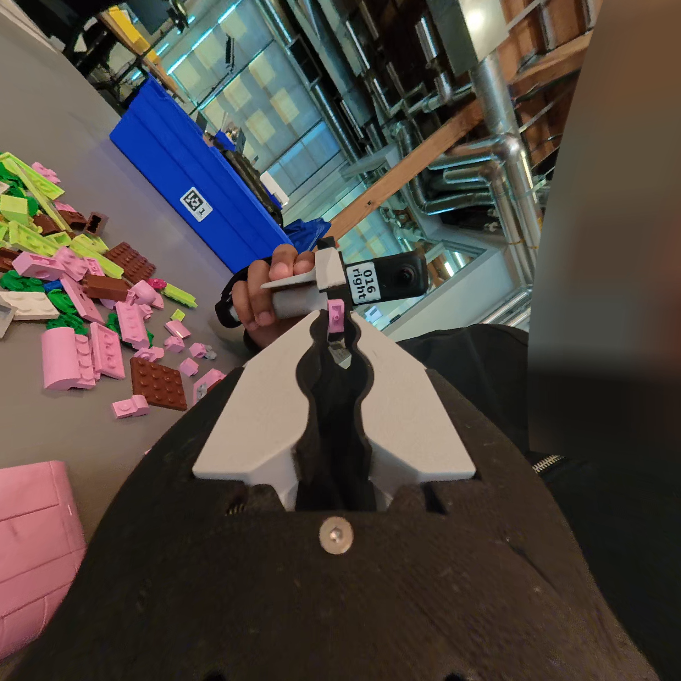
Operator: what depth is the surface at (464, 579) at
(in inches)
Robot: Roughly 1.8 in
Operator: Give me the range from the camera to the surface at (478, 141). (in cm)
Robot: Roughly 247.2 cm
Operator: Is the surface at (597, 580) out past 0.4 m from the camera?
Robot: Nope
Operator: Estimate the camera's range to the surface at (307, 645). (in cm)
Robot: Roughly 3.9 cm
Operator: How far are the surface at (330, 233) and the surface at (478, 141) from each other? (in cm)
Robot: Roughly 150.6 cm
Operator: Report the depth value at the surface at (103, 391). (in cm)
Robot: Roughly 14.6 cm
